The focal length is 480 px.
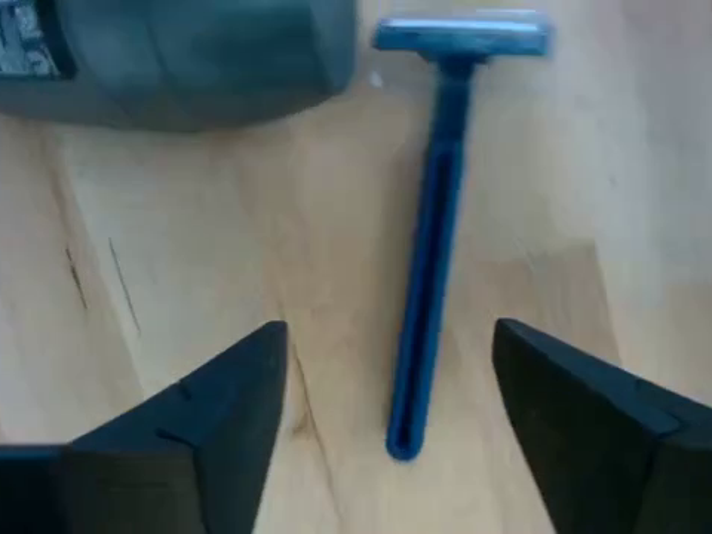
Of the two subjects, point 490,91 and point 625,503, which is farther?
point 490,91

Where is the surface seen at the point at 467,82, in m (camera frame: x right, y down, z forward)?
(0.028, -0.047, 0.122)

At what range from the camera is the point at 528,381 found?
3.55 inches

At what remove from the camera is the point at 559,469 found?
0.265ft

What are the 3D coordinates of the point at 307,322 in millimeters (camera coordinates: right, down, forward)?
(-13, 15, 134)

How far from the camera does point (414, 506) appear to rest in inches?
5.54

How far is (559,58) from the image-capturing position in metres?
0.12

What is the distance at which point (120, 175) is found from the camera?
128 mm

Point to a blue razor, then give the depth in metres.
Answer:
(427, 254), 0.126 metres

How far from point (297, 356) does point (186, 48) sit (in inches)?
3.21

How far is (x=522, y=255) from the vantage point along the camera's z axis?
5.16 inches

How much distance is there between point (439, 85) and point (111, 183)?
91 millimetres

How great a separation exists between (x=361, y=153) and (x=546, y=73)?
0.05 metres

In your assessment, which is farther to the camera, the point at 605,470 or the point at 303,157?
the point at 303,157

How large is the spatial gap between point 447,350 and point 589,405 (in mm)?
63

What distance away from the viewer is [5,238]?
0.429ft

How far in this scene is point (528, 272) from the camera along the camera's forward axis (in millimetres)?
132

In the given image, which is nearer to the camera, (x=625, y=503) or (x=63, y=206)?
(x=625, y=503)
